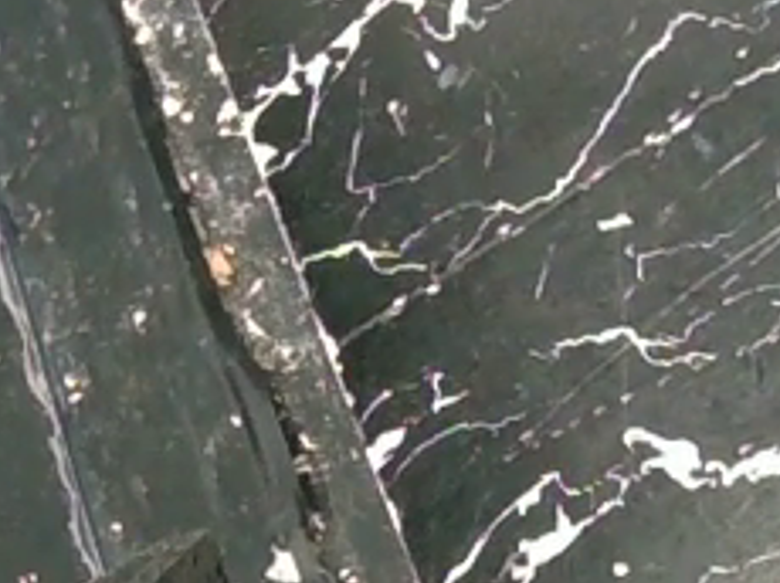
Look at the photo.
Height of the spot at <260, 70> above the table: 0 mm
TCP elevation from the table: 162 mm
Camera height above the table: 296 mm
